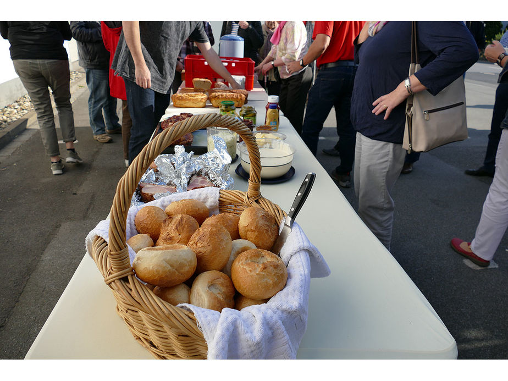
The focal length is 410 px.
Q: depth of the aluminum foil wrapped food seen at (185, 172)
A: It's 149.6 centimetres away.
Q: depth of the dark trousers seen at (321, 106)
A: It's 294.0 centimetres away.
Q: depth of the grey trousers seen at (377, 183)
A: It's 191.6 centimetres away.
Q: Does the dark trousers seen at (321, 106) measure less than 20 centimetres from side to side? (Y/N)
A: N.
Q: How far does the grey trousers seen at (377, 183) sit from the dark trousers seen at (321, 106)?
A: The distance is about 117.3 centimetres.
